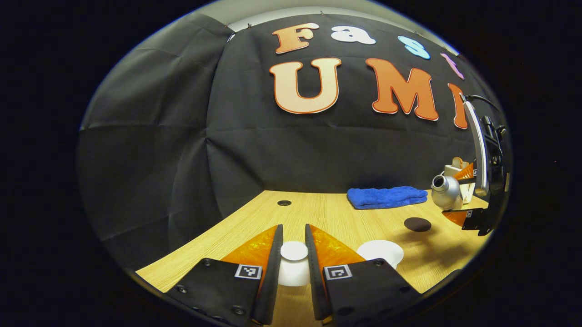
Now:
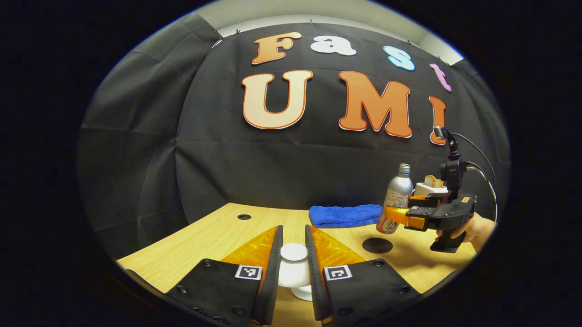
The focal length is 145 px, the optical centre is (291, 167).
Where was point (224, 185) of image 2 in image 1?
[260, 173]
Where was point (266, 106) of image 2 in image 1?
[299, 92]
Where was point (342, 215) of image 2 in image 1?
[380, 196]
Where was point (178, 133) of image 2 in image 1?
[208, 124]
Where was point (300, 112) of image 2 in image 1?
[334, 96]
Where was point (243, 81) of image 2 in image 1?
[271, 69]
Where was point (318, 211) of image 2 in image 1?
[357, 193]
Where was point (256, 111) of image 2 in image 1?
[289, 97]
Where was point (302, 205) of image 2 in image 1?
[342, 187]
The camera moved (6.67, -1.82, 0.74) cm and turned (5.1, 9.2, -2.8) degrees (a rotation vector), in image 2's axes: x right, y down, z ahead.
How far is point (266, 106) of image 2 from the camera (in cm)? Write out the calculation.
In image 1: (299, 92)
Lens distortion: too large to triangulate
Depth ≈ 56.9 cm
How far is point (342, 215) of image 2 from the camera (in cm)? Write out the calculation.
In image 1: (380, 196)
Lens distortion: too large to triangulate
Depth ≈ 51.9 cm
